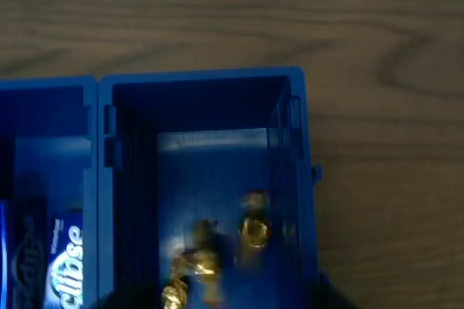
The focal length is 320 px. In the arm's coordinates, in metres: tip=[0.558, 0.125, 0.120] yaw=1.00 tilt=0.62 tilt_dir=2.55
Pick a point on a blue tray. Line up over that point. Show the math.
Blue tray: pixel (301, 177)
Where the gripper would land: (229, 247)
Offset right in the picture ≈ 0.031 m
Offset up in the picture ≈ 0.038 m
Picture right, in the arm's axes = (cos(yaw), sin(yaw)) = (cos(1.00), sin(1.00)) = (0.540, 0.841)
Picture up, in the arm's axes = (-sin(yaw), cos(yaw)) = (-0.841, 0.540)
Move = offset right · picture right + offset up · picture up = 0.031 · (0.540, 0.841) + 0.038 · (-0.841, 0.540) = (-0.015, 0.047) m
Target = tip + move = (0.558, 0.125) + (-0.015, 0.047) = (0.543, 0.172) m
Distance to move = √((-0.015)² + 0.047²) = 0.049 m
Lined up already (within 0.02 m)? 0.049 ≥ 0.02, so no
